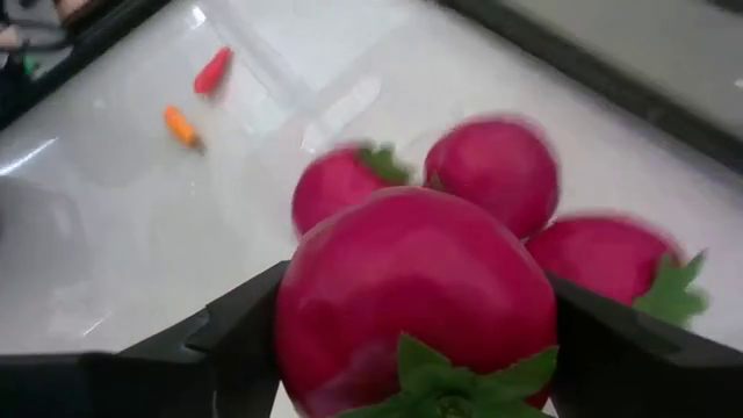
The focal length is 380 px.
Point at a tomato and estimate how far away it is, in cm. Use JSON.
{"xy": [411, 266], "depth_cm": 6.6}
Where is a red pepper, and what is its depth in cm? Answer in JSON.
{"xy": [207, 80], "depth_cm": 32.8}
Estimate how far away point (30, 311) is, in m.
0.289
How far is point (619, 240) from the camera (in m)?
0.143
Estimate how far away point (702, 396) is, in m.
0.052
